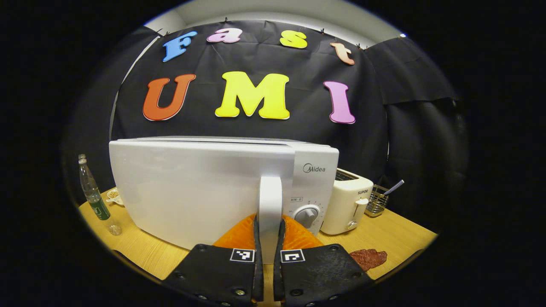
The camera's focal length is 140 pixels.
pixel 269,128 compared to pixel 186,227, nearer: pixel 186,227
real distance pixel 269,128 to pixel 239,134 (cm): 14.1
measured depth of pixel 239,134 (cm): 59.5
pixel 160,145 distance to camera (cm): 13.1
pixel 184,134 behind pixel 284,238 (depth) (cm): 45.3
